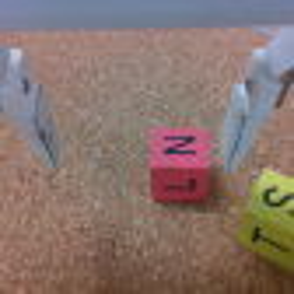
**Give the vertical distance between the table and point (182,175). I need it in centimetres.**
About 2.7 cm

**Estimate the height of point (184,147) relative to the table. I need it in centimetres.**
About 3.5 cm

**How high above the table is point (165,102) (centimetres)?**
About 0.0 cm

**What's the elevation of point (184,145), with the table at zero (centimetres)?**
About 3.5 cm

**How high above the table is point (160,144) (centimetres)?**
About 3.5 cm

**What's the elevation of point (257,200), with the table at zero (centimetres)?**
About 3.4 cm

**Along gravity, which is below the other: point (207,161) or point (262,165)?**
Point (262,165)

